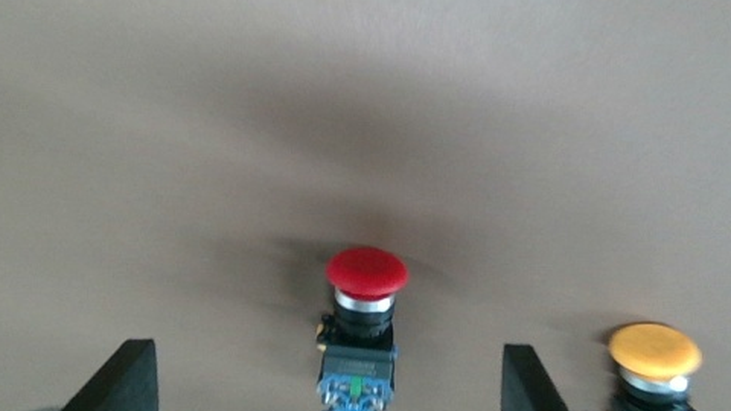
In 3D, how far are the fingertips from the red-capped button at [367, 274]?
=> 4.4 inches.
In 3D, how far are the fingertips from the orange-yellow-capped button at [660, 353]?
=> 7.5 inches.
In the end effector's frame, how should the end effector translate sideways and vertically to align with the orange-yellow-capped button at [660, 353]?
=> 5.8 inches to the right, 2.1 inches down.
